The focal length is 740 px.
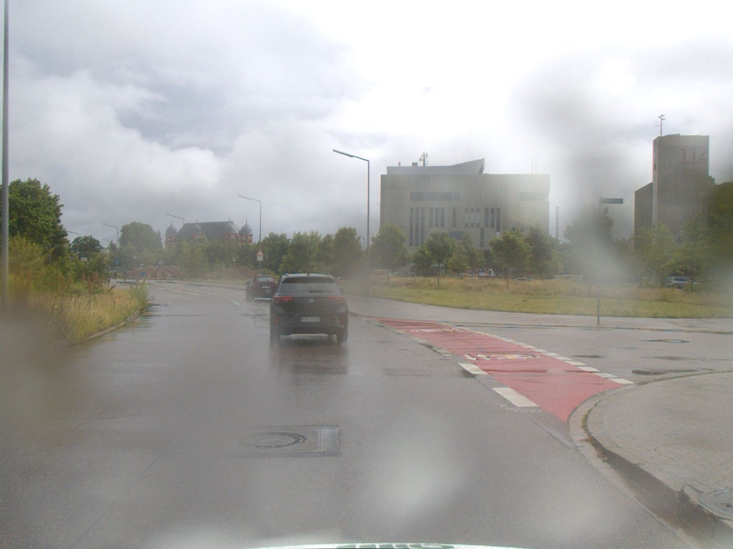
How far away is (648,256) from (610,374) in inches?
2394

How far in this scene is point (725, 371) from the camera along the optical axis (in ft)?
39.8

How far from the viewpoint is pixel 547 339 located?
17432mm

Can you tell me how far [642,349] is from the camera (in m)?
15.4

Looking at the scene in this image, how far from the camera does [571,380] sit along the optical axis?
1079 cm

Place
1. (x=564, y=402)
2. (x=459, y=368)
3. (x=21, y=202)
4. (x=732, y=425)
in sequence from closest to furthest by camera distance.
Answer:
(x=732, y=425) < (x=564, y=402) < (x=459, y=368) < (x=21, y=202)

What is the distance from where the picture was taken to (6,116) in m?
15.9

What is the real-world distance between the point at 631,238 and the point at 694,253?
20.1 m

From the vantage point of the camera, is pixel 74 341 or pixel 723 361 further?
pixel 74 341

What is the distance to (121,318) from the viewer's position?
24.1 meters

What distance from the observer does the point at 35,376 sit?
14498mm

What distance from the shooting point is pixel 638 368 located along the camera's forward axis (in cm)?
1250

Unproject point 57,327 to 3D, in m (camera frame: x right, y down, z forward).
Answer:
(-6.94, 1.13, 16.50)

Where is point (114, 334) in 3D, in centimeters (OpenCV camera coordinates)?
(-764, 172, 2236)

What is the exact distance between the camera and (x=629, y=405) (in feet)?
27.5

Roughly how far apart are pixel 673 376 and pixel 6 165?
1386cm

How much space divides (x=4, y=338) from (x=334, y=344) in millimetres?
6532

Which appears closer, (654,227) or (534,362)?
(534,362)

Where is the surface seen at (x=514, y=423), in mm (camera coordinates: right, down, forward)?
(1521, 1463, 7617)

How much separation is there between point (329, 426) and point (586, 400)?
3.25 m

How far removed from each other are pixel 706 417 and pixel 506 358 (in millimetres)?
5960

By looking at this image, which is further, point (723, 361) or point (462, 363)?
point (723, 361)

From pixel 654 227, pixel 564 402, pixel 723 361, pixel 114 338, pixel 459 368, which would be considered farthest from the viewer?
pixel 654 227
